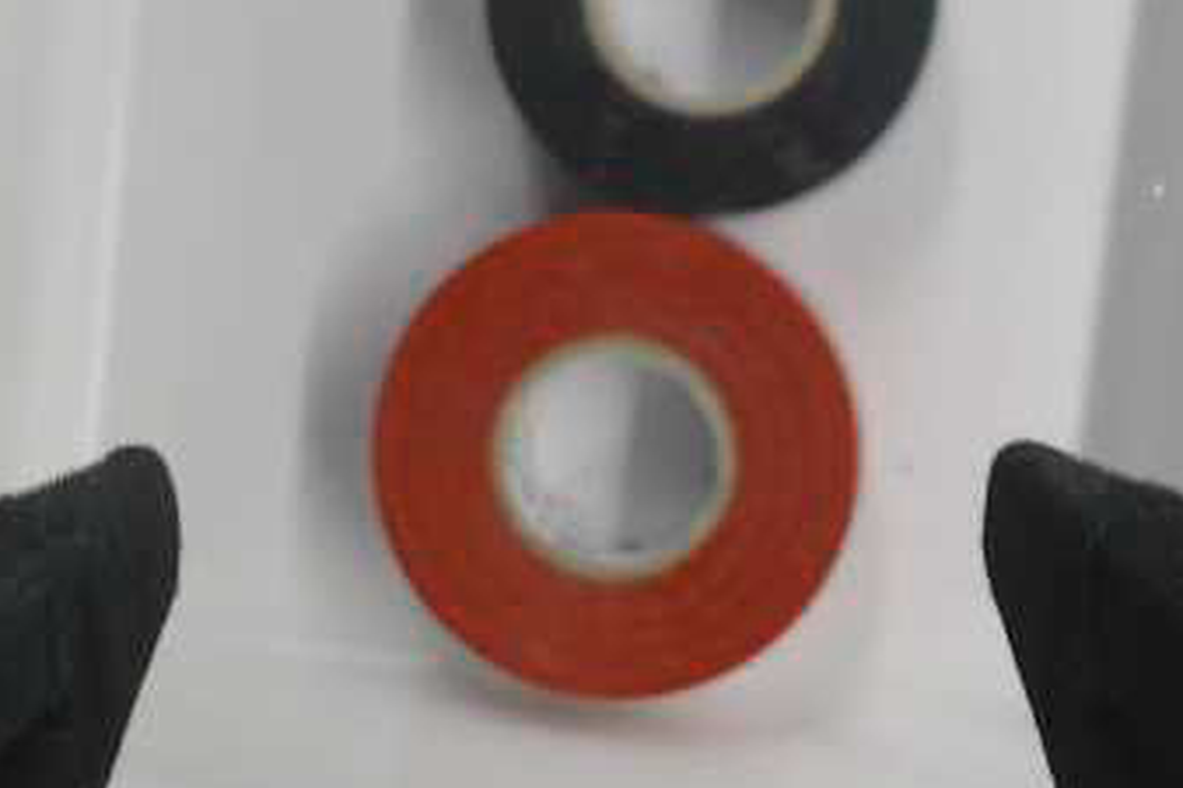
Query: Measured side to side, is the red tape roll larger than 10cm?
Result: No.
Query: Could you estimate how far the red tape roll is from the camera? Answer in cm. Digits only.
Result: 33.0
